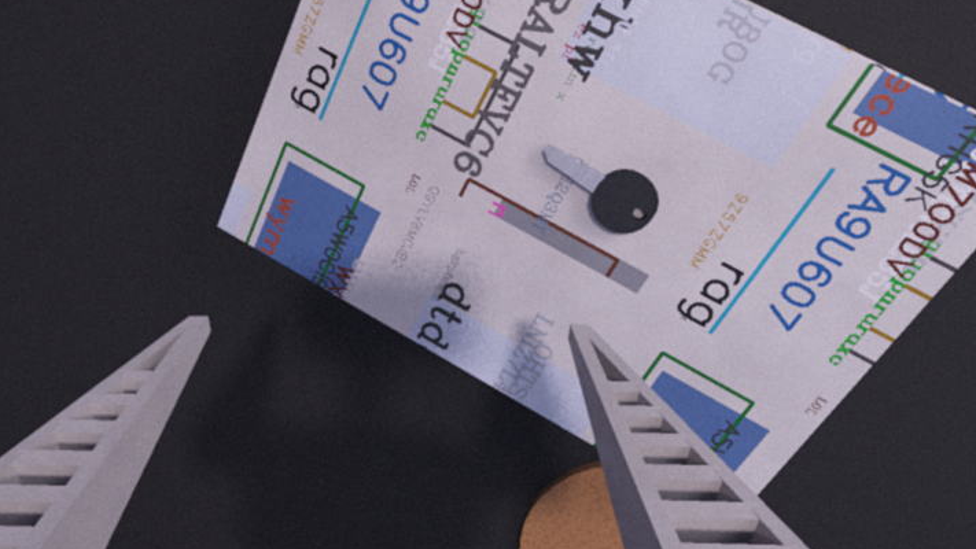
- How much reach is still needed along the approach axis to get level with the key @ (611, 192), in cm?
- 5.1cm.
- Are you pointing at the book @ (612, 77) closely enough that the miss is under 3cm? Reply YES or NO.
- NO.
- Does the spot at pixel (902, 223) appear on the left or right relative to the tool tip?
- Right.
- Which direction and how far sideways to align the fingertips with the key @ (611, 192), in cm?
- 6.4cm to the right.
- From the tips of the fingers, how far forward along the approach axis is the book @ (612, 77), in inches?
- 2.4in.
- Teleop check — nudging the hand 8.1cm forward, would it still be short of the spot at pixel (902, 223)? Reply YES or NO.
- NO.
